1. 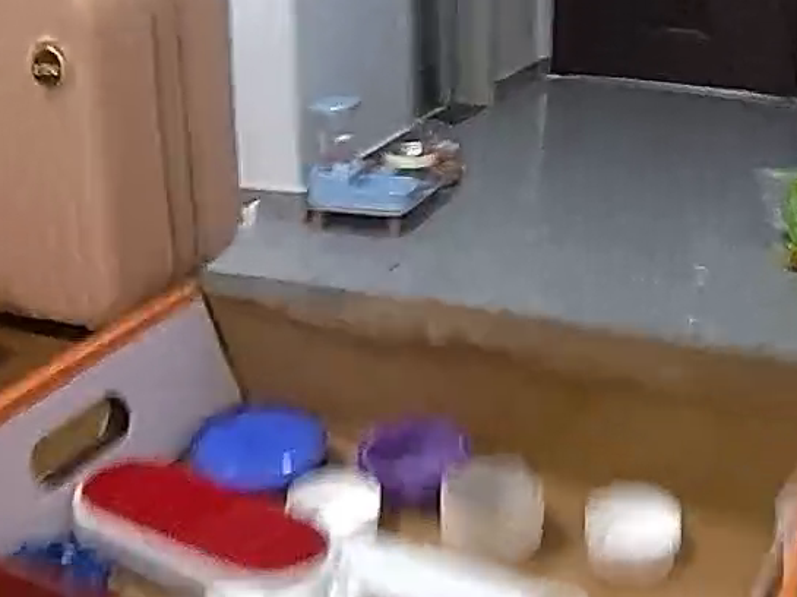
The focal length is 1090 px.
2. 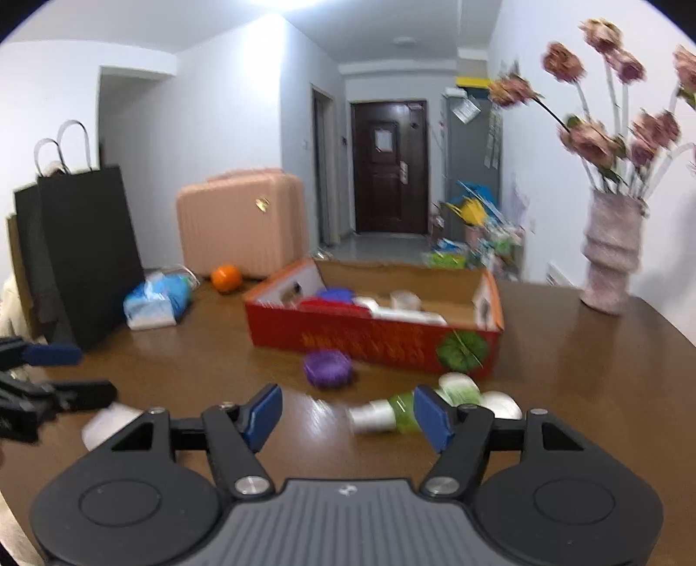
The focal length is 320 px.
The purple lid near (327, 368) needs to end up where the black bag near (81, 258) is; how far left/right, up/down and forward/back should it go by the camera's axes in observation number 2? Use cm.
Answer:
45.8 centimeters to the left / 16.1 centimeters up / 6.8 centimeters forward
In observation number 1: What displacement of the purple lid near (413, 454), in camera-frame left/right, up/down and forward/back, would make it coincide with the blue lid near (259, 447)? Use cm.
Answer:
7.3 centimeters to the left / 0.2 centimeters up / 0.6 centimeters forward
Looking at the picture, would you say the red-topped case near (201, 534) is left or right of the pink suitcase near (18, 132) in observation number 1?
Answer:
right
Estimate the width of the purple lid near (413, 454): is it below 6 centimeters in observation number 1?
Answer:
yes
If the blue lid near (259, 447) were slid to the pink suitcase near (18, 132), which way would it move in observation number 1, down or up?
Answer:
up
